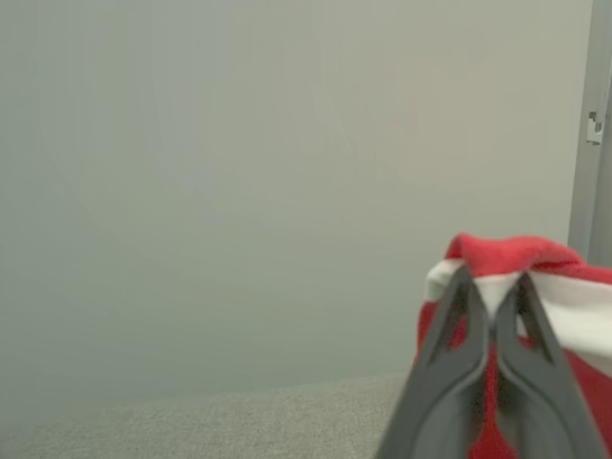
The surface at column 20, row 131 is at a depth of 601 millimeters.
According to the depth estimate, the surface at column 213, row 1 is 550 millimeters from the camera.
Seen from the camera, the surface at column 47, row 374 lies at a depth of 693 millimeters.
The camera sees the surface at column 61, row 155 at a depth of 608 millimeters.
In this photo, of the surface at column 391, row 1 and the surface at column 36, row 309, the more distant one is the surface at column 36, row 309.
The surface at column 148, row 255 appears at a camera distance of 641 millimeters.
